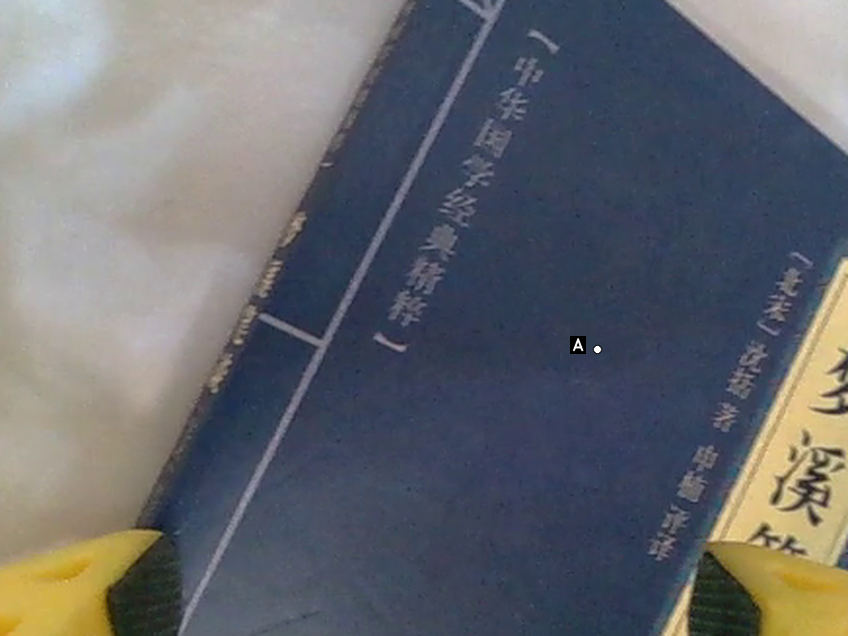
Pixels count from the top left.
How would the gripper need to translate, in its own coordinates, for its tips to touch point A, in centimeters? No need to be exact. 2 centimetres right, 1 centimetre up, 3 centimetres forward
